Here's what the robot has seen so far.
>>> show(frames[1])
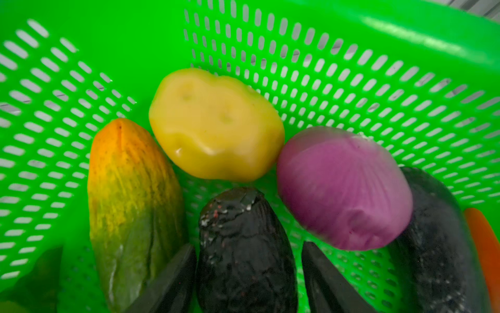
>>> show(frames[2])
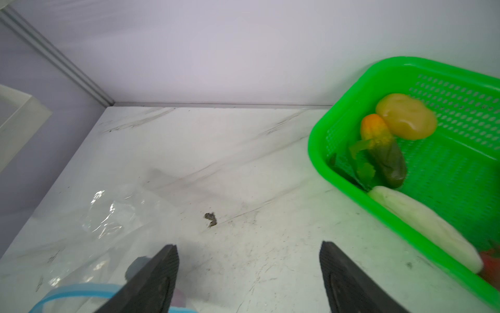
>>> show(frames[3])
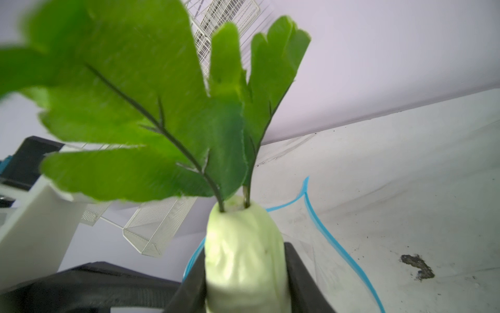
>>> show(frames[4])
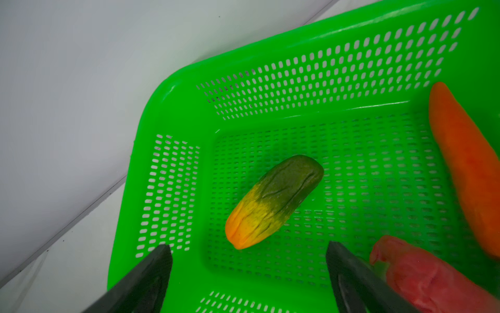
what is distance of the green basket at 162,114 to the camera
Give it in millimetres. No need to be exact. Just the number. 212
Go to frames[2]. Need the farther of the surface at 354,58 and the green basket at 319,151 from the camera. surface at 354,58
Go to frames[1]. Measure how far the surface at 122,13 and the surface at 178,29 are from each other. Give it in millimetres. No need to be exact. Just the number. 34
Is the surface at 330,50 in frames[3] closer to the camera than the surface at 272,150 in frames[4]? no
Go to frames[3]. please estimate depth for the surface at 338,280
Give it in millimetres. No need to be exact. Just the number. 264
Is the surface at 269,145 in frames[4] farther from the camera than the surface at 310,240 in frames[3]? no
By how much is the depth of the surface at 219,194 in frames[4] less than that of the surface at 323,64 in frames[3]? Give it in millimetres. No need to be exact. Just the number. 142
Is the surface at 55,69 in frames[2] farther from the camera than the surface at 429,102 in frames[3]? yes
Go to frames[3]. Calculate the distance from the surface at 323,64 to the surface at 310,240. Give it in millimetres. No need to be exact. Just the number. 352
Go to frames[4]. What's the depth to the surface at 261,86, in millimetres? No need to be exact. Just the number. 202
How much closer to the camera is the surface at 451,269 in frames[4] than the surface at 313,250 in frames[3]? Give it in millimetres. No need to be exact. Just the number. 203
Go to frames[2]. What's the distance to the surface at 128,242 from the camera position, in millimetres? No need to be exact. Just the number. 369
